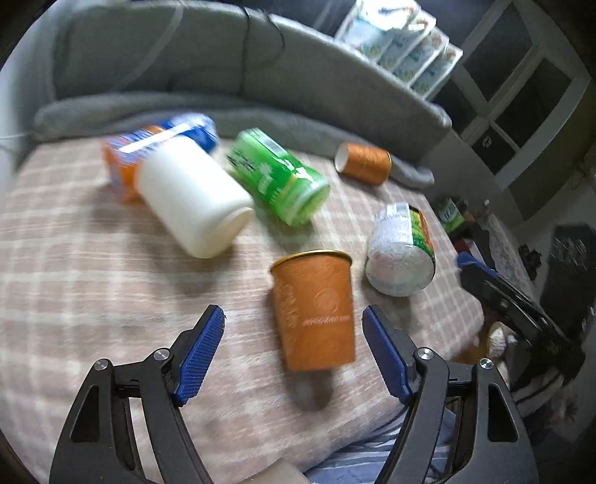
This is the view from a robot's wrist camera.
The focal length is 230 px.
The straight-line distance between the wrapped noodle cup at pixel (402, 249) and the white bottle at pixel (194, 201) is one hundred ninety-two millimetres.
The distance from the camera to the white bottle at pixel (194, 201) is one hundred fifty-one millimetres.
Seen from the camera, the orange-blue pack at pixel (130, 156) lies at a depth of one hundred forty-eight millimetres.
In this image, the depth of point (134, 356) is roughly one hundred twenty-five millimetres.
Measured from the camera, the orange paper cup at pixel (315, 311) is one hundred fifty-one millimetres away.
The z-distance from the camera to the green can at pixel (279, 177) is two hundred twenty-four millimetres.
